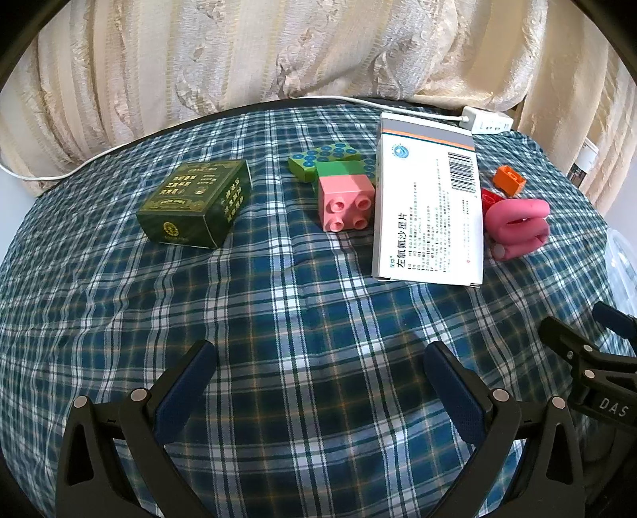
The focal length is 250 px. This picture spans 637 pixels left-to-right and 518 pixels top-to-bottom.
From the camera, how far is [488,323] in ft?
0.39

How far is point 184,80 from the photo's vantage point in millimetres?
262

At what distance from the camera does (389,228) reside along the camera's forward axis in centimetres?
12.1

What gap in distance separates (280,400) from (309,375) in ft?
0.06

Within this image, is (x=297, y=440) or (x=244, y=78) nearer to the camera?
(x=297, y=440)

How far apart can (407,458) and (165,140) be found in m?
0.44

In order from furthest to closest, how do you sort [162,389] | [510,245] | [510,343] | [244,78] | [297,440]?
[244,78]
[510,245]
[510,343]
[297,440]
[162,389]

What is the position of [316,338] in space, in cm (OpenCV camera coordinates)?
(-0.1, 3.3, 11.6)

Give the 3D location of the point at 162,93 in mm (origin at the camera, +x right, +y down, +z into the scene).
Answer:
(-258, -290, 263)

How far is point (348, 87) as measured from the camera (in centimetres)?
33.5

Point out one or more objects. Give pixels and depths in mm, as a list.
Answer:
- dark green box (195, 203): 132 mm
- white medicine box (428, 207): 120 mm
- pink building block (345, 203): 143 mm

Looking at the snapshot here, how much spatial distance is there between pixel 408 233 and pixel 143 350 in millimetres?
159

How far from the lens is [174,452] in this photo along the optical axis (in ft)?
0.25

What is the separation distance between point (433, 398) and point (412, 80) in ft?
1.41

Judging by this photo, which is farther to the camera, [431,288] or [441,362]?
[431,288]

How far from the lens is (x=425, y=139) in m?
0.12

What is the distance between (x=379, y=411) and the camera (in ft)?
0.31

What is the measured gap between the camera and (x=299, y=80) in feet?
1.03
